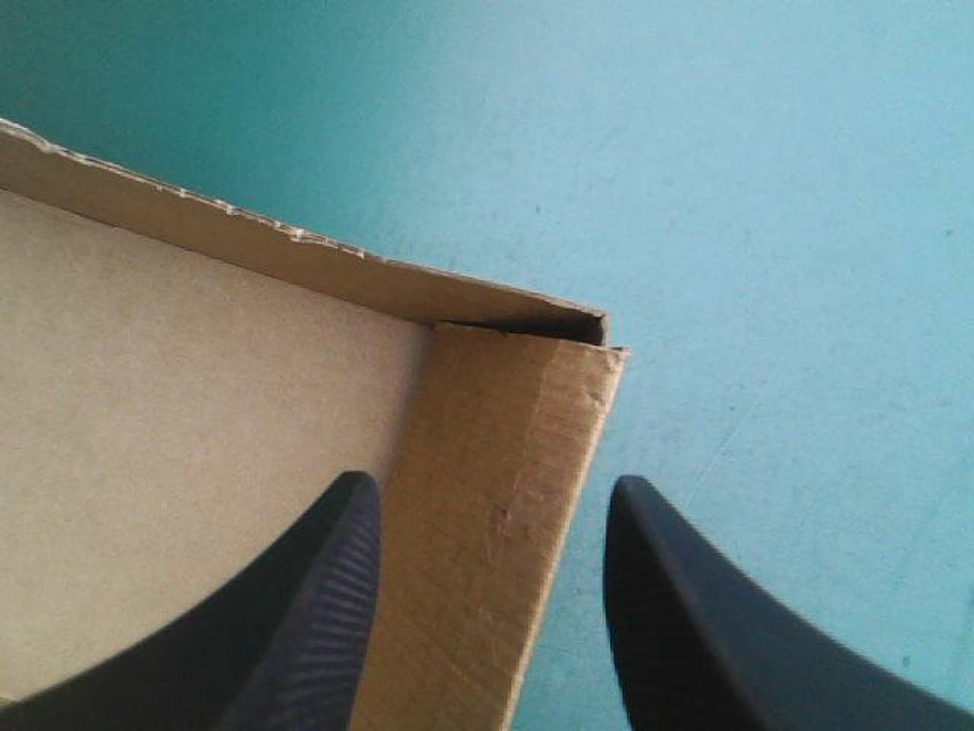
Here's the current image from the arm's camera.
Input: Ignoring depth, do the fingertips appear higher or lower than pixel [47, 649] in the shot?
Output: higher
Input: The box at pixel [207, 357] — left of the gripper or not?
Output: yes
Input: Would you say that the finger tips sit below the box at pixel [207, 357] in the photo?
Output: yes
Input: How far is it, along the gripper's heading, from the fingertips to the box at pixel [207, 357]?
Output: 16.3 cm
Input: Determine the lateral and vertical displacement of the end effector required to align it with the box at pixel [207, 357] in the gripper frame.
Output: left: 10.8 cm and down: 3.8 cm
